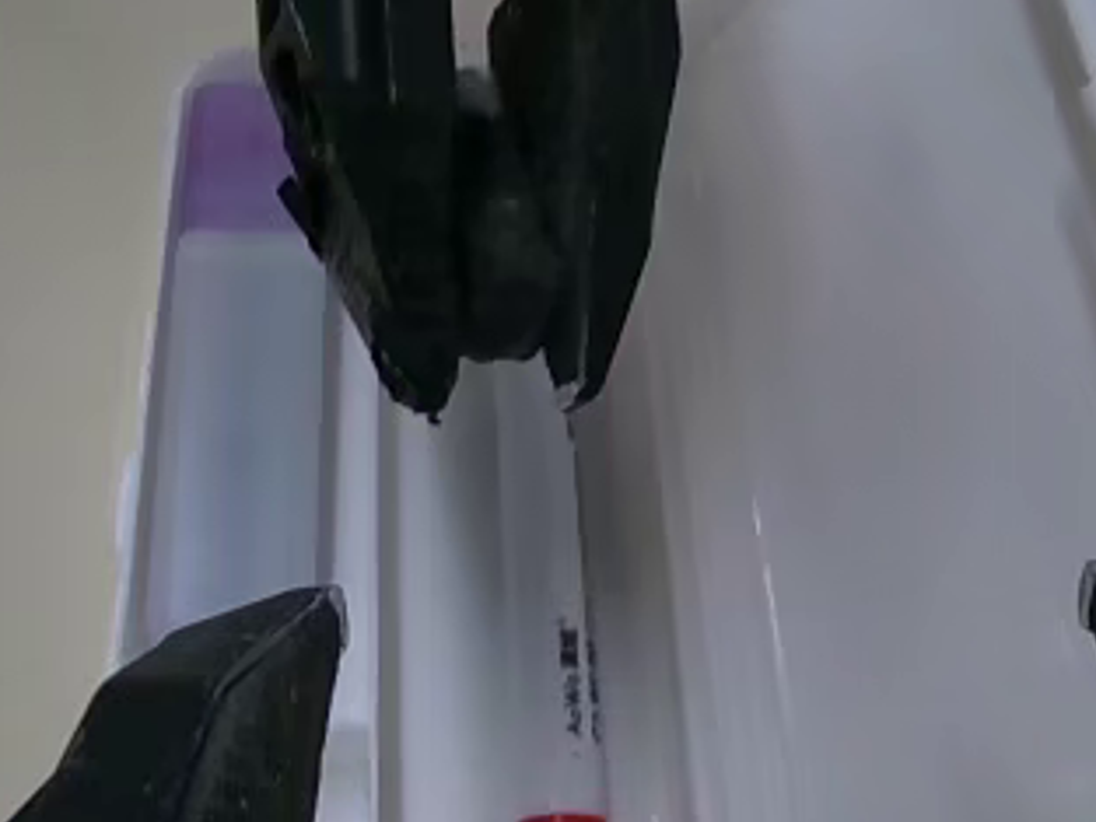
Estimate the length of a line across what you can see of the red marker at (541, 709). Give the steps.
True size ≈ 1.4 cm
Edge pixels: (508, 711), (595, 706)
Apparent size = √((595 − 508)² + (711 − 706)²) = 87 px
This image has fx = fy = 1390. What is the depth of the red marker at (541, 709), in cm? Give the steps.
Distance = focal length × true size / apparent size = 1390 × 1.4 / 87 = 22.4 cm
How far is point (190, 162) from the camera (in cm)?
24.9
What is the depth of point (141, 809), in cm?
6.8
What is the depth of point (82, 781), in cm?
7.1
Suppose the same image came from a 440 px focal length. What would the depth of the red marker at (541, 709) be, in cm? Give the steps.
Distance = focal length × true size / apparent size = 440 × 1.4 / 87 = 7.1 cm
